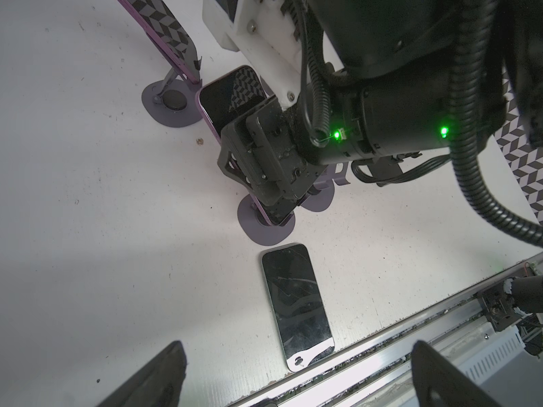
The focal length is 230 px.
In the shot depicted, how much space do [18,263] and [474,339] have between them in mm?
641

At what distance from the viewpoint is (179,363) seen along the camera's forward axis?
0.09m

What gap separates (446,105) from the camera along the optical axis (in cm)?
9.3

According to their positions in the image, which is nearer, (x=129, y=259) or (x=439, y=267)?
(x=129, y=259)

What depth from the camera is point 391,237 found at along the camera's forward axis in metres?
0.39

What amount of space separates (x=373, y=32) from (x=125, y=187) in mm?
322

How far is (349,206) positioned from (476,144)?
0.30m

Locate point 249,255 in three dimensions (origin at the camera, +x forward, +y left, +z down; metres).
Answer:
(0.316, 0.028, 0.070)

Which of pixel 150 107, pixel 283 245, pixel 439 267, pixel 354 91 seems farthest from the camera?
pixel 439 267

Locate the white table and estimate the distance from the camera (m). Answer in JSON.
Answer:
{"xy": [49, 176], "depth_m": 0.297}

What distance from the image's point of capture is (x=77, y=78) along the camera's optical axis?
1.155ft

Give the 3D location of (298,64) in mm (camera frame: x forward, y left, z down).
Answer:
(156, -19, -85)

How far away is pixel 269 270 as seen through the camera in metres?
0.31

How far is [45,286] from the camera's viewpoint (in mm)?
256

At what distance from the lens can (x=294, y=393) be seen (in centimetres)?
26.8

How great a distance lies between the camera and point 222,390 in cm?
25.3

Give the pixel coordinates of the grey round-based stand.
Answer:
[267,231]

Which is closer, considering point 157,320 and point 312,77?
point 312,77

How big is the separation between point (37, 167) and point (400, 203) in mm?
542
